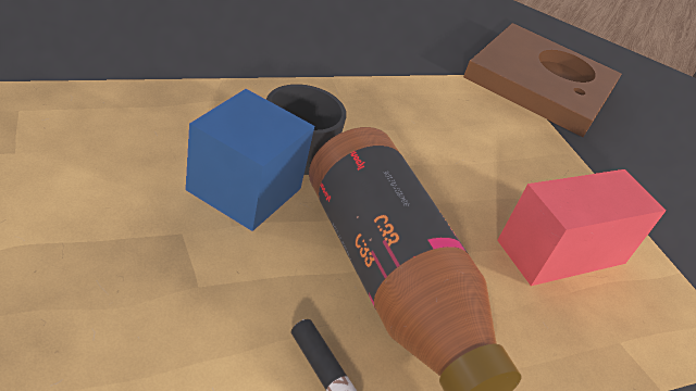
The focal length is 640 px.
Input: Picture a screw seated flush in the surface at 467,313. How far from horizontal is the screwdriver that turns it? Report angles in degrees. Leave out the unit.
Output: 68
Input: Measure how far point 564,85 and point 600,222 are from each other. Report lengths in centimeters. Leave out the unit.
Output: 19
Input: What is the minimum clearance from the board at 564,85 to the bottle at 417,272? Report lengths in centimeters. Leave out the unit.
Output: 16
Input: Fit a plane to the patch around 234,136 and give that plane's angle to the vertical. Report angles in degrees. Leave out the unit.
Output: 90
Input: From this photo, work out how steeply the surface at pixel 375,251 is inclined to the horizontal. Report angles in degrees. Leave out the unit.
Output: 61
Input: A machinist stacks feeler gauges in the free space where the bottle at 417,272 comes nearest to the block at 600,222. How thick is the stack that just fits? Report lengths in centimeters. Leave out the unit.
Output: 5
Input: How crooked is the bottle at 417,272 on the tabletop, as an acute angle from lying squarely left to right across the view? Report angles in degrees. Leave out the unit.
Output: 67
